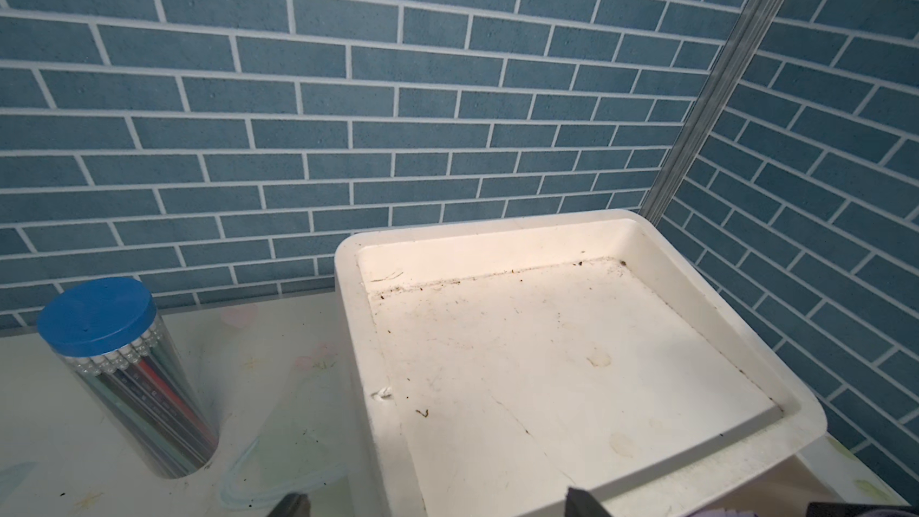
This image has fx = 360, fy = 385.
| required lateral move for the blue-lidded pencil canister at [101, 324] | left |
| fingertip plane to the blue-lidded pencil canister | 16.4 centimeters |
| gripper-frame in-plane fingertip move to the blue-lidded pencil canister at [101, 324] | 24.2 centimeters left, then 5.2 centimeters down |
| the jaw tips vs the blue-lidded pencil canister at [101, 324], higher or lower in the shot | lower |
